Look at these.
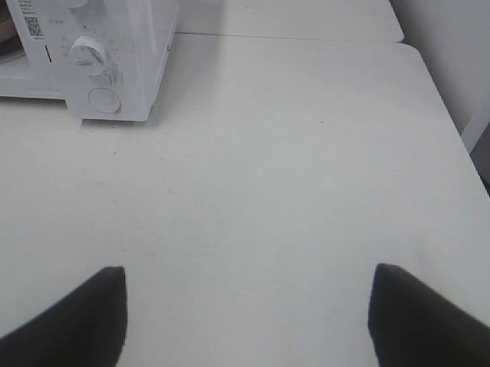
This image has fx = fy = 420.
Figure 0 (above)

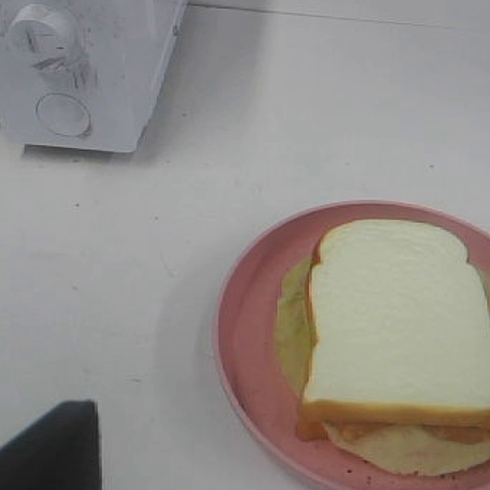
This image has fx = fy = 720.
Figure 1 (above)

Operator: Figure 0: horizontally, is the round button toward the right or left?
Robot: left
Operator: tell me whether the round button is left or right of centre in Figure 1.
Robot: left
